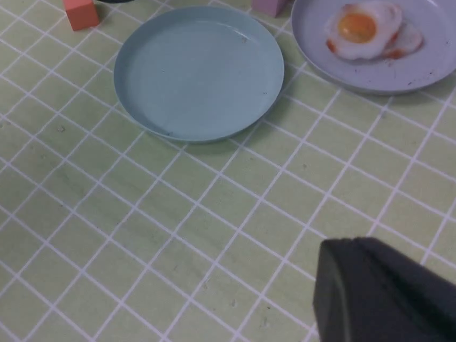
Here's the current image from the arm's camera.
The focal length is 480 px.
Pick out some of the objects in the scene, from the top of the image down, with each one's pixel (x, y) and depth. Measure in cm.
1. fried egg: [364, 30], 53.1 cm
2. fried egg: [409, 38], 53.4 cm
3. light blue plate: [195, 74], 55.0 cm

